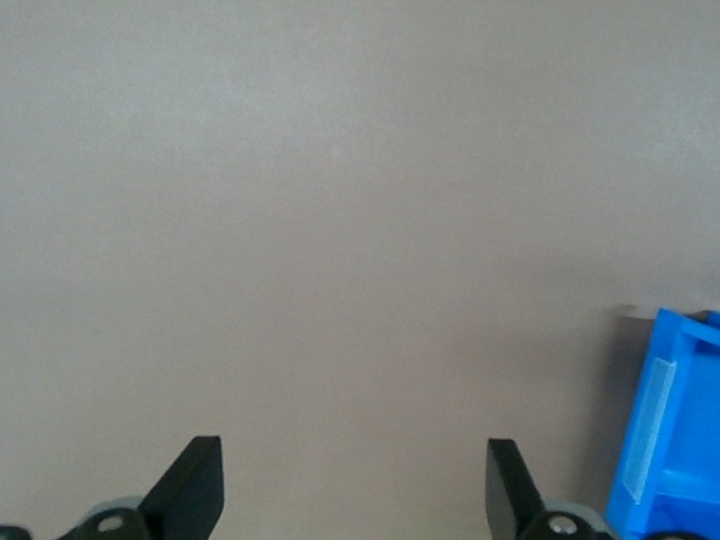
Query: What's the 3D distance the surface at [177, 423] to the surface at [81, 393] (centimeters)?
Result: 12.1 centimeters
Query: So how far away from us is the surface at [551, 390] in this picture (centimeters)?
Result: 62.8 centimeters
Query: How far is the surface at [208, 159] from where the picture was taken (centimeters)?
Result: 63.3 centimeters
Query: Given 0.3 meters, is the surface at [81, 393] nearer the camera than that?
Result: no
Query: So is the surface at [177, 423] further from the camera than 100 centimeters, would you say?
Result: no
